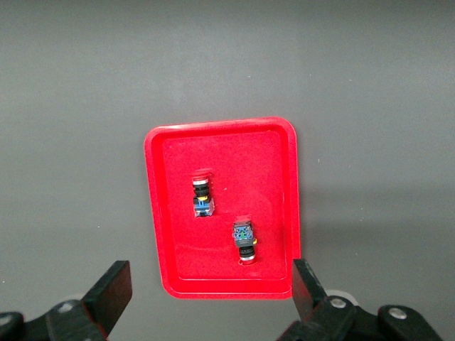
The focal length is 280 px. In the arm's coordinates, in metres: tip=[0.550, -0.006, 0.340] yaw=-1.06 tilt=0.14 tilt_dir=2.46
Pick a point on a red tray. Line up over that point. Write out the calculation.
Red tray: at (249, 155)
Where the gripper would land: (249, 180)
Gap right in the image ≈ -0.001 m
Gap up in the image ≈ 0.046 m
Image right, in the arm's axes = (cos(yaw), sin(yaw)) = (cos(-1.06), sin(-1.06)) = (0.489, -0.872)
Image up, in the arm's axes = (-sin(yaw), cos(yaw)) = (0.872, 0.489)
Move = gap right × image right + gap up × image up = -0.001 × (0.489, -0.872) + 0.046 × (0.872, 0.489) = (0.040, 0.023) m
Goal = tip + move = (0.550, -0.006) + (0.040, 0.023) = (0.590, 0.017) m
Distance to move = √(0.040² + 0.023²) = 0.046 m
Lined up before the move (within 0.02 m)? 0.046 ≥ 0.02, so no
